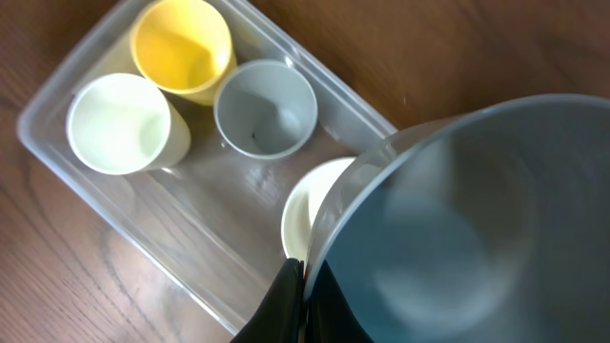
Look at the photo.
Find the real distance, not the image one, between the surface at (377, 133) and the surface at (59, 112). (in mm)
240 mm

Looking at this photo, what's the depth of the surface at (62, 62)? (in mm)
320 mm

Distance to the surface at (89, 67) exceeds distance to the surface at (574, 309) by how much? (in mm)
106 mm

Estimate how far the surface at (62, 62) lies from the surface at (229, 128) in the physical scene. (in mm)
217 mm

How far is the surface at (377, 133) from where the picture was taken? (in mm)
233 mm

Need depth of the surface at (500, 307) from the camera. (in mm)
134 mm

